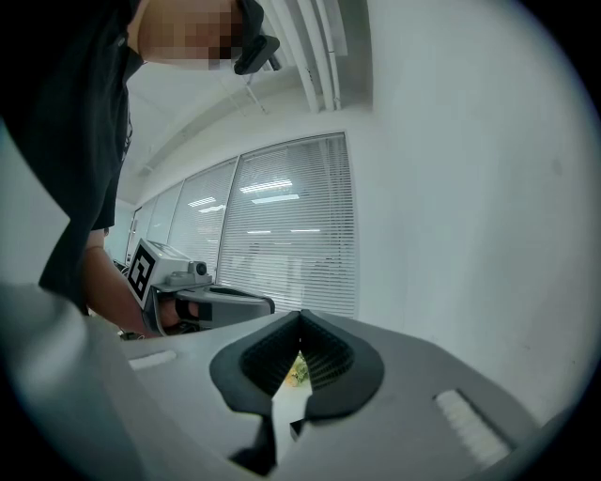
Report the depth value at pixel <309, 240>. About 93 cm.
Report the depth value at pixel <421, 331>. About 59 cm.
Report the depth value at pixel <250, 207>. About 114 cm.
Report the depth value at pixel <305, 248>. About 93 cm.
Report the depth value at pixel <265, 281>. About 97 cm.
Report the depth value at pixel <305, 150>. About 111 cm.
